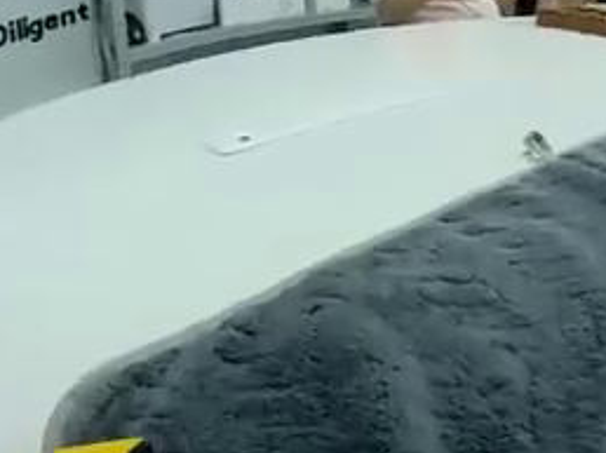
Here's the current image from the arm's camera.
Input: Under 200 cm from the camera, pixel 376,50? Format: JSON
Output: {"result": true}
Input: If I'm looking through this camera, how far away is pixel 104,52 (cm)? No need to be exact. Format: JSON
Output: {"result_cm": 227}
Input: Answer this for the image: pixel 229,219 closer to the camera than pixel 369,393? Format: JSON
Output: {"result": false}
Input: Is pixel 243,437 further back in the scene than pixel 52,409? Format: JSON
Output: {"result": false}
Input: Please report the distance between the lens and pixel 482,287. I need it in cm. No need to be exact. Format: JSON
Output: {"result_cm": 21}
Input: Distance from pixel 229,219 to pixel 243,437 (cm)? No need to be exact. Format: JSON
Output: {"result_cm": 17}
